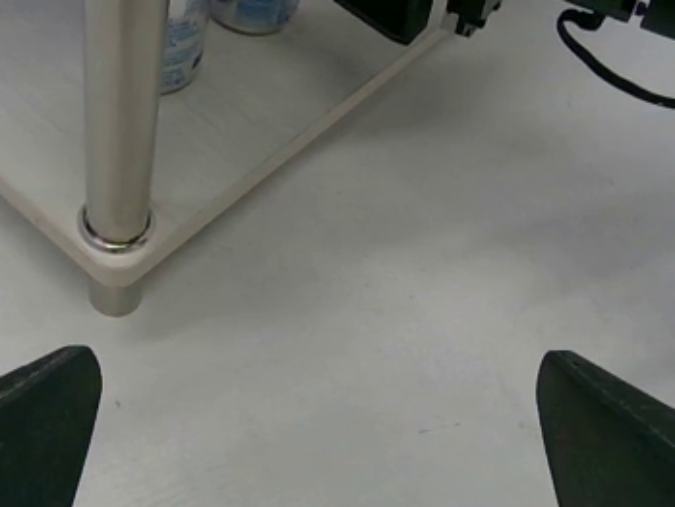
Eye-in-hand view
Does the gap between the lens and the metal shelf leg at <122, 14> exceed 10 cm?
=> Yes.
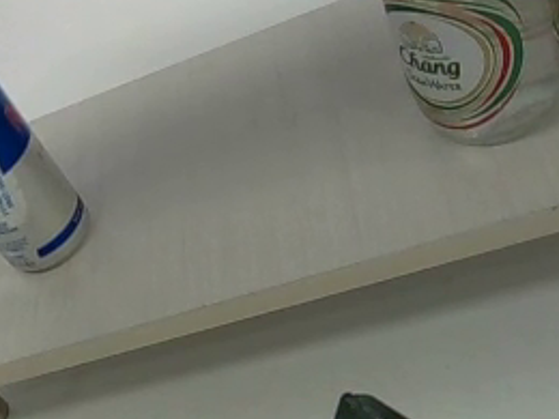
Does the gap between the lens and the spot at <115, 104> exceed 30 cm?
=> Yes.
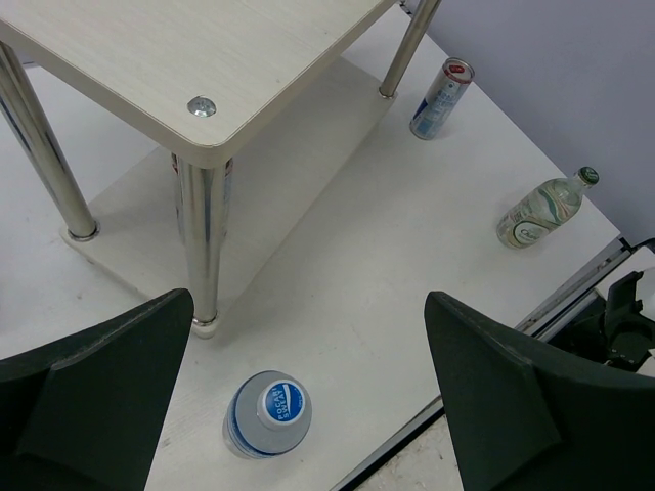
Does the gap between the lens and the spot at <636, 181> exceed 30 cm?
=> Yes.
